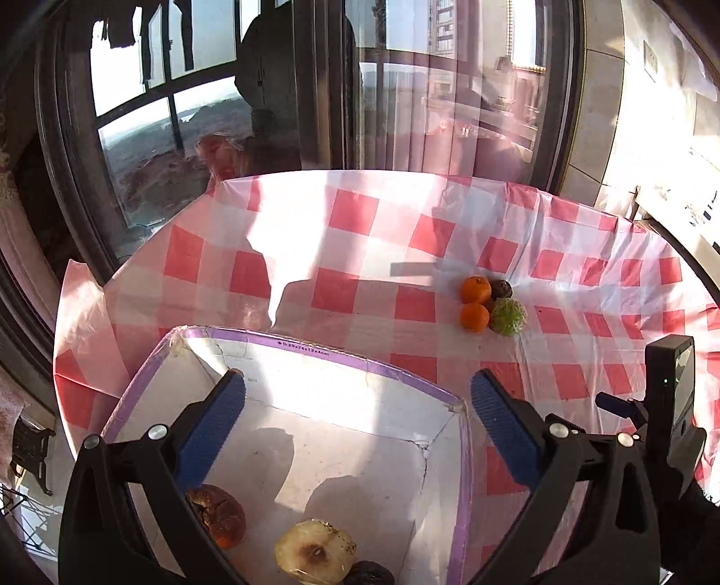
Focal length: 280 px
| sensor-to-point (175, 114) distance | 137 centimeters |
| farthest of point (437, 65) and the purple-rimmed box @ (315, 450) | point (437, 65) |
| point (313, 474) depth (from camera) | 22 centimeters |
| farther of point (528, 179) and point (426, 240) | point (528, 179) |
